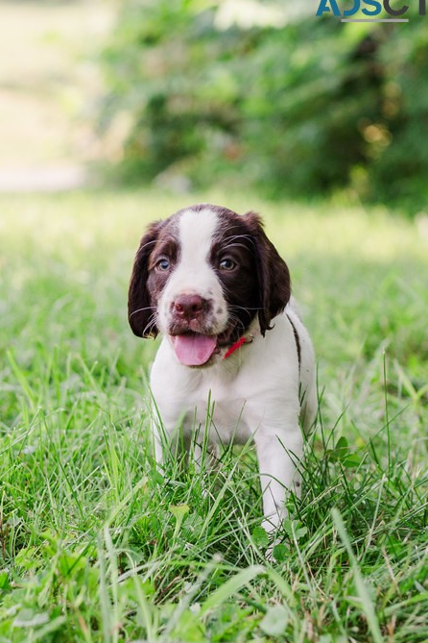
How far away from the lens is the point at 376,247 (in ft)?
21.4

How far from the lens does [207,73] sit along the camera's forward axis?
1031cm

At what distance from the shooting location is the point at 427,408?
3.37m

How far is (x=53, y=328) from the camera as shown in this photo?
389 centimetres

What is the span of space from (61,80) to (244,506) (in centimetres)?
2483

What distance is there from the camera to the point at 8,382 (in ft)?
11.1

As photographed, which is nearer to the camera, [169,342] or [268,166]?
[169,342]

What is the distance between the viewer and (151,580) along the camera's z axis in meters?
1.93

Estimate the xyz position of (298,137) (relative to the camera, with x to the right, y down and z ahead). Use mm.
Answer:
(1005, -2169, 9483)

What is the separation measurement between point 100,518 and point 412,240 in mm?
5169

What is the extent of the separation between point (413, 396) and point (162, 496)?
134cm

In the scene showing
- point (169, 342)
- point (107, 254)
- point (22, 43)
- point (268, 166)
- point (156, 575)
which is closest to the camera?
point (156, 575)

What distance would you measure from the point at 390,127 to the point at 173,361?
800 centimetres

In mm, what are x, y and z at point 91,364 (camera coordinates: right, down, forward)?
(-511, 180, 3357)

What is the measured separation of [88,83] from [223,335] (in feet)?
49.1

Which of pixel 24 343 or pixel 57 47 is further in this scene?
pixel 57 47

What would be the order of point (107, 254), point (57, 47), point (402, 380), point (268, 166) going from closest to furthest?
point (402, 380), point (107, 254), point (268, 166), point (57, 47)

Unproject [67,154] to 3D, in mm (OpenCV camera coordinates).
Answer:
(-2793, -3187, 15294)

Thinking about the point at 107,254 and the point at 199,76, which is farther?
the point at 199,76

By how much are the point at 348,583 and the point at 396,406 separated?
1.58 m

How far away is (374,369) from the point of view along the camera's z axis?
3543 mm

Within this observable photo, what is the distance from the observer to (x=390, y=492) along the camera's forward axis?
2349 millimetres

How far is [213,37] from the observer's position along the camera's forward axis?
35.9 feet
